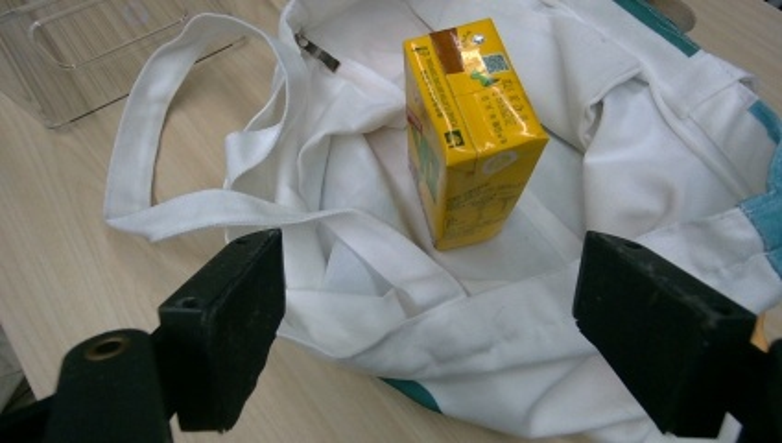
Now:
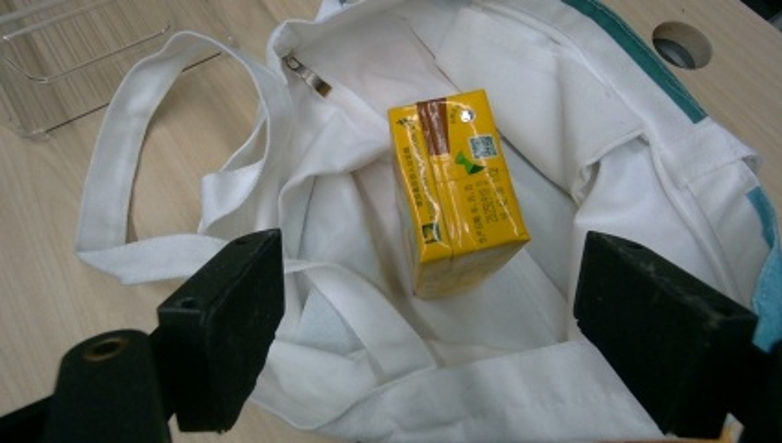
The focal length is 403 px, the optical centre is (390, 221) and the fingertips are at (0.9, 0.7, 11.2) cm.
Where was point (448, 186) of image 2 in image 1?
[466, 98]
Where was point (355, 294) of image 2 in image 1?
[378, 239]
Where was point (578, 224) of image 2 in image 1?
[588, 163]
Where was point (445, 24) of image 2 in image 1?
[442, 1]
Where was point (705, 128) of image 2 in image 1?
[700, 59]
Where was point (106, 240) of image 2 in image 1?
[132, 210]
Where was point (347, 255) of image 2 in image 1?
[368, 206]
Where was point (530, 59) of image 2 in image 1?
[525, 22]
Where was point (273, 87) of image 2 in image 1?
[289, 54]
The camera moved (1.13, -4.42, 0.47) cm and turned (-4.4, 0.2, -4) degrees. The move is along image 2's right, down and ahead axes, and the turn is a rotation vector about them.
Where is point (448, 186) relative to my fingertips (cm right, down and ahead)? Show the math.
In image 1: (466, 98)
Lens distortion: small
With the camera's turn undone = (466, 98) rotated by (4.4, -0.2, 4) degrees = (476, 69)
Shift in y = 69 - 186 = -117 px
Pixels from centre = 69 - 221 = -152 px
Depth = (focal length × move down - pixels from centre × move ahead) / shift = (403 × (-4.42) - (-152) × 0.47) / (-117) = (-1781.26 - (-71.44)) / (-117) = -1709.82 / (-117) = 14.6 cm
Right of the camera = (x - centre x) × depth / focal length = (448 - 390) × 14.6 / 403 = 2.1 cm
Down from the camera = (y - centre y) × depth / focal length = (186 - 221) × 14.6 / 403 = -1.3 cm
From the fingertips = (right, down, depth) - fingertips = (2.1, -1.3, 14.6) - (0.9, 0.7, 11.2) = (1.2, -2.0, 3.4) cm
If I closed now, would that point be between the fingertips? no
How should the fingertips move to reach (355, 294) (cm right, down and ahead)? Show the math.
In image 1: (378, 239)
Lens distortion: small
With the camera's turn undone = (378, 239) rotated by (4.4, -0.2, 4) degrees = (376, 207)
Shift in y = 207 - 294 = -87 px
Pixels from centre = 207 - 221 = -14 px
Depth = (focal length × move down - pixels from centre × move ahead) / shift = (403 × (-4.42) - (-14) × 0.47) / (-87) = (-1781.26 - (-6.58)) / (-87) = -1774.68 / (-87) = 20.4 cm
Right of the camera = (x - centre x) × depth / focal length = (355 - 390) × 20.4 / 403 = -1.8 cm
Down from the camera = (y - centre y) × depth / focal length = (294 - 221) × 20.4 / 403 = 3.7 cm
From the fingertips = (right, down, depth) - fingertips = (-1.8, 3.7, 20.4) - (0.9, 0.7, 11.2) = (-2.7, 3.0, 9.2) cm
If I closed now, would that point be between the fingertips? no
